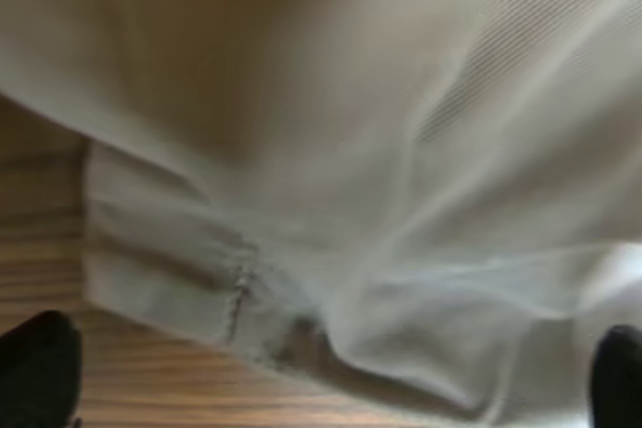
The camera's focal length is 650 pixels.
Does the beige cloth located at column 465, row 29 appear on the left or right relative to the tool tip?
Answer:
Right, I think.
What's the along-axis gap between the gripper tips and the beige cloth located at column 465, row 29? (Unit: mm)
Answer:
Looks like 14 millimeters.
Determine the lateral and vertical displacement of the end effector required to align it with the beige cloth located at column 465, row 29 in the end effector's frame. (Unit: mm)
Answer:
Shift 18 millimeters right and 44 millimeters up.
